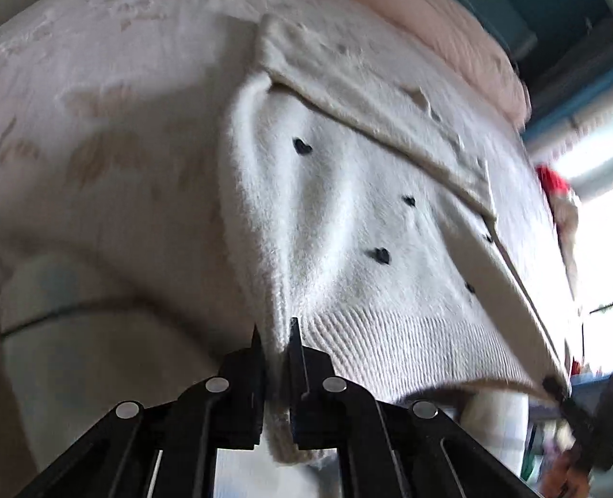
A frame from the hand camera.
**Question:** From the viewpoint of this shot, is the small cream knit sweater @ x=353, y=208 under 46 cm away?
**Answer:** yes

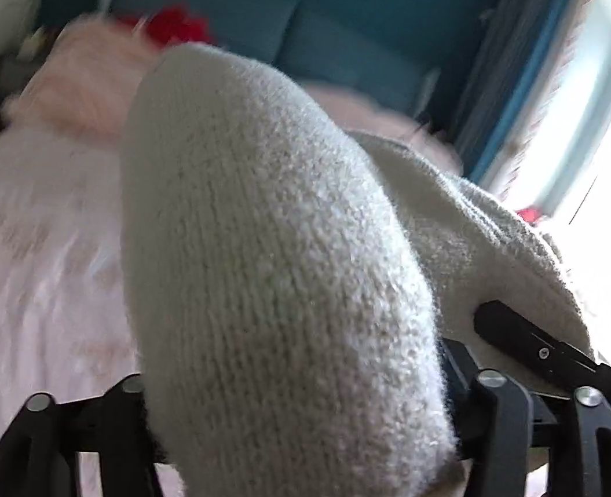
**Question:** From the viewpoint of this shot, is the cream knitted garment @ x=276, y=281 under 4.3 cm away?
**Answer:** no

